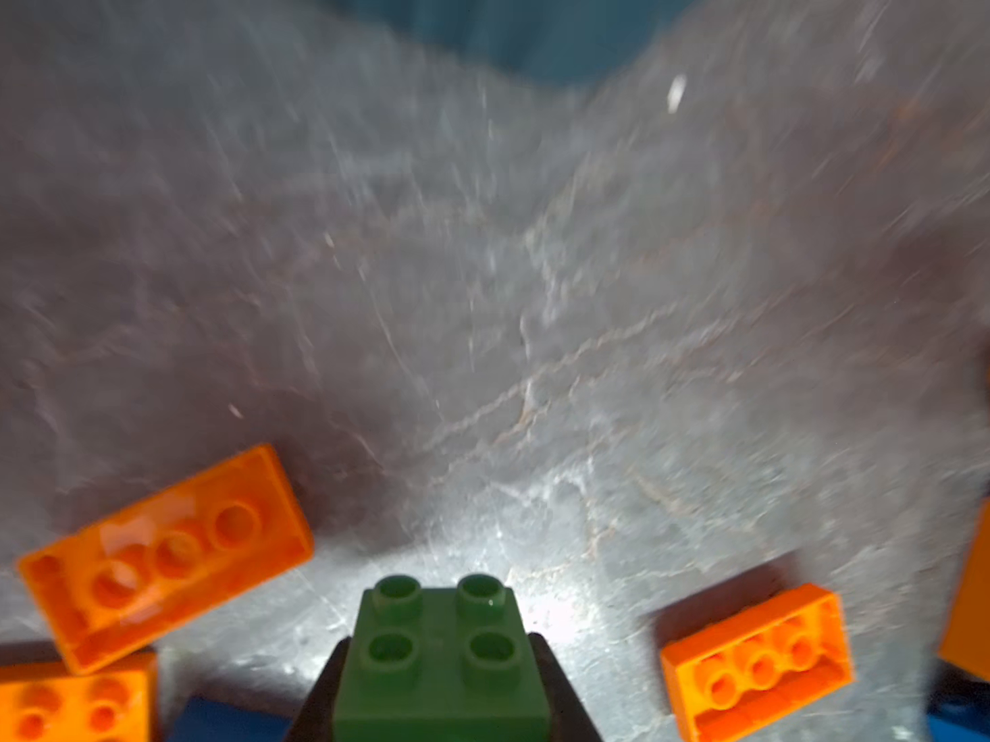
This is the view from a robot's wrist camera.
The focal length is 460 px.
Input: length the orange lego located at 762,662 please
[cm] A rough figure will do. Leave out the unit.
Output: 7
